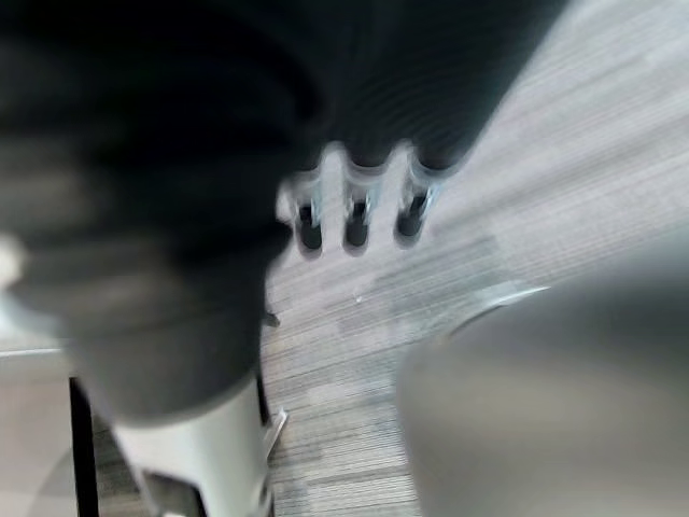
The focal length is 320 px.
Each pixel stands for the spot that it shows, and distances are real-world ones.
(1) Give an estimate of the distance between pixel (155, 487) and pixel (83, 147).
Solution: Looks like 2.4 inches.
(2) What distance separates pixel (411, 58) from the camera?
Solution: About 2.1 inches from the camera.
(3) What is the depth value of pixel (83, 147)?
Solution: The camera is 1.4 inches from pixel (83, 147).
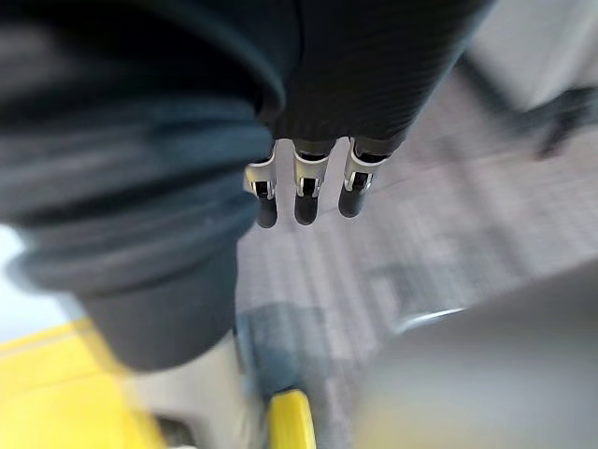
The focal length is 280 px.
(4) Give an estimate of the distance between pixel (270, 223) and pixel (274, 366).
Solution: Looks like 18.1 inches.
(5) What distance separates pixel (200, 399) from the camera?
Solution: About 2.5 inches from the camera.
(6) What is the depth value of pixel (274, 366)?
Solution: The camera is 21.5 inches from pixel (274, 366).
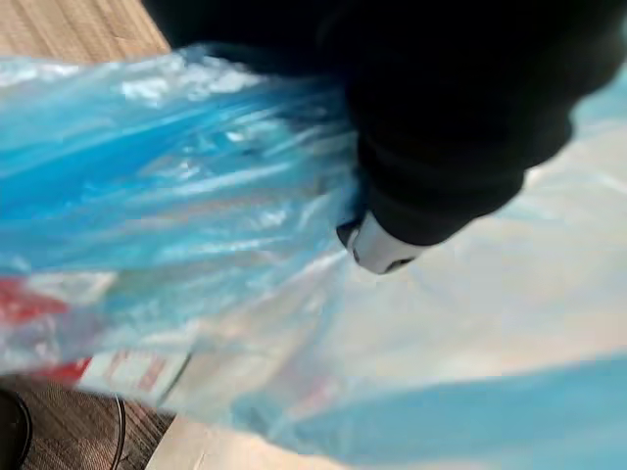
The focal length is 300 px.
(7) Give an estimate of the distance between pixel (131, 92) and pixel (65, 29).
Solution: Looks like 41.0 inches.
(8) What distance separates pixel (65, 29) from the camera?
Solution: About 29.7 inches from the camera.
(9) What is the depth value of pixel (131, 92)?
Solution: The camera is 3.3 inches from pixel (131, 92).
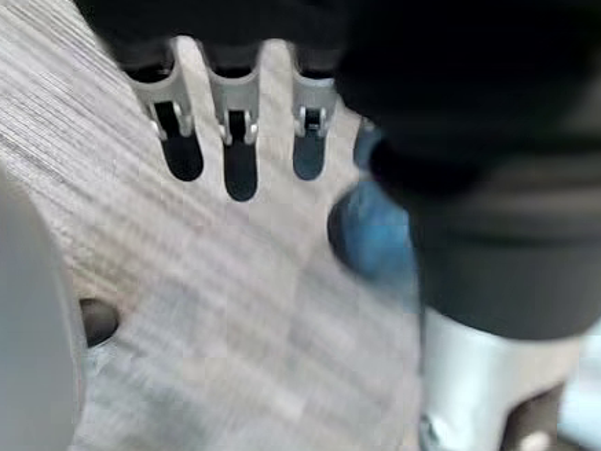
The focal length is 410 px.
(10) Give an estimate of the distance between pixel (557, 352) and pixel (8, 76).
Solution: Looks like 25.7 inches.
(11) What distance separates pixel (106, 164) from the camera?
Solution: About 21.9 inches from the camera.
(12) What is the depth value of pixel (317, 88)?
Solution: The camera is 5.2 inches from pixel (317, 88).
